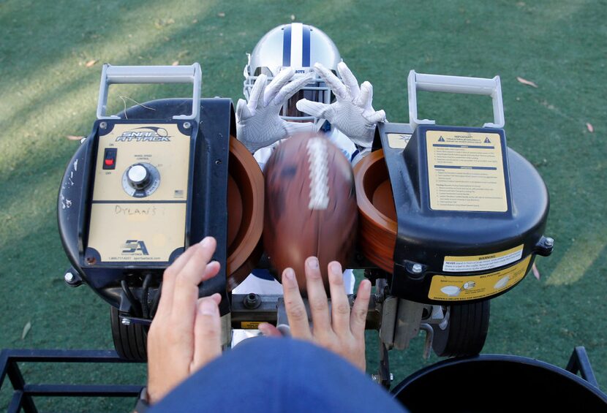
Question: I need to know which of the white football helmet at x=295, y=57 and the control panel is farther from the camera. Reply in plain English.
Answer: From the camera's viewpoint, the farther of the white football helmet at x=295, y=57 and the control panel is the white football helmet.

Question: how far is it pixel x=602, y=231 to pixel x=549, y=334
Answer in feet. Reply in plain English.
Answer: Between pixel x=602, y=231 and pixel x=549, y=334, the distance is 1.7 ft.

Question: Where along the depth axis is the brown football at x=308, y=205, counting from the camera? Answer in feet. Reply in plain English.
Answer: The distance between the lens and the brown football at x=308, y=205 is 4.0 ft.

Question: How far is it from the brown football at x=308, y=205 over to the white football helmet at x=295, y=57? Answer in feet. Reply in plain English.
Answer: The brown football at x=308, y=205 and the white football helmet at x=295, y=57 sit about 3.3 ft from each other.

